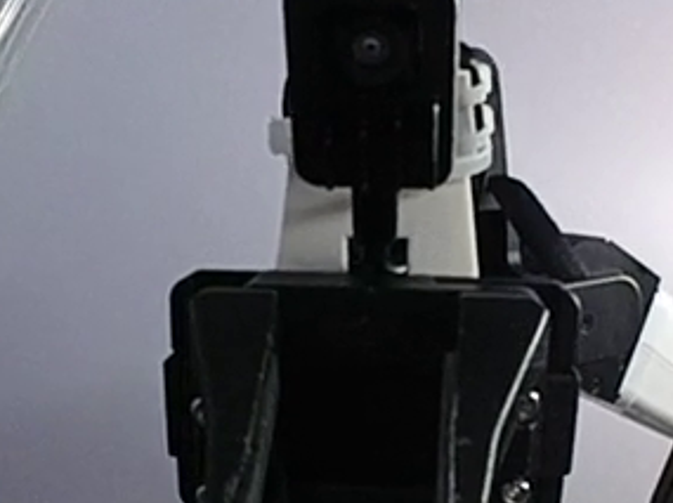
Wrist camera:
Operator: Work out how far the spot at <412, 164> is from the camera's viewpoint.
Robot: 174 millimetres.
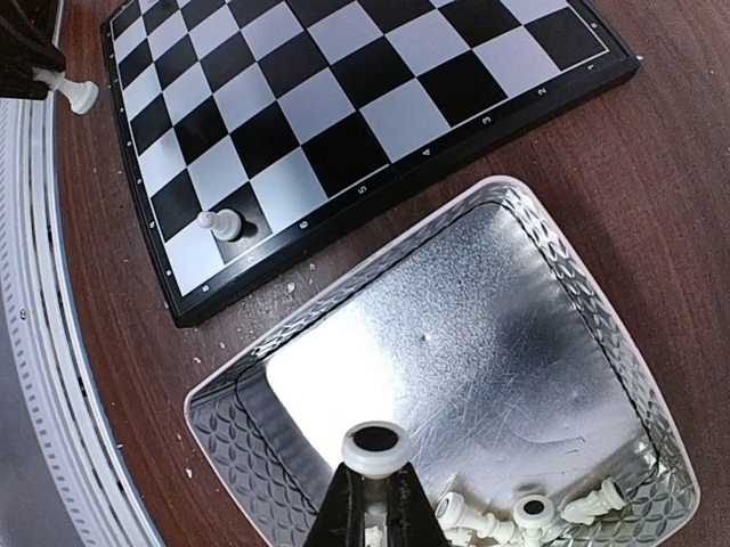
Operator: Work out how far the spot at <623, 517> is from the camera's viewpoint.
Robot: 131 millimetres.
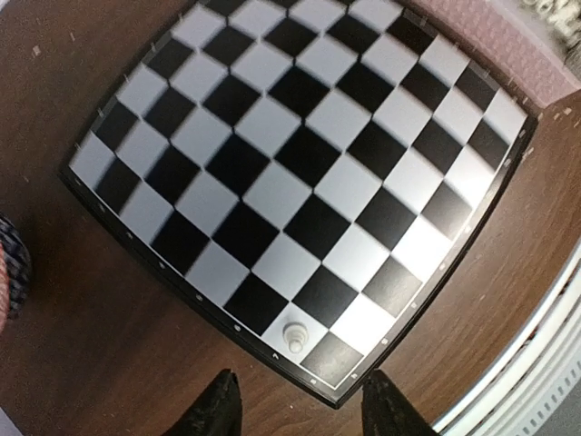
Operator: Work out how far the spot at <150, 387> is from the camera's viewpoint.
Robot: 205 millimetres.
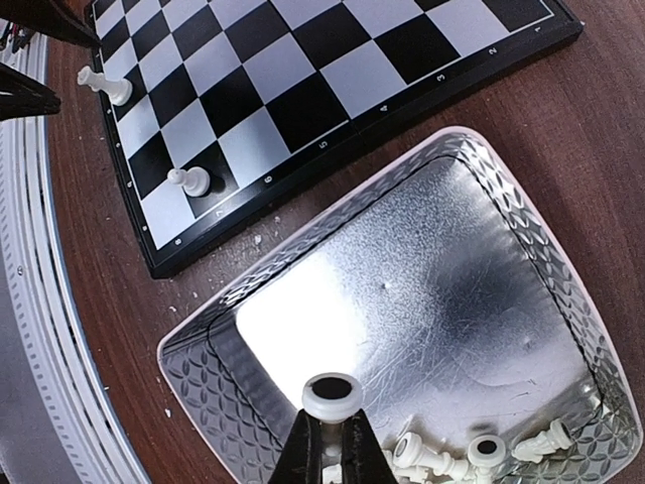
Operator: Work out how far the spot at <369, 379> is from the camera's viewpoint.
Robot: 164 millimetres.
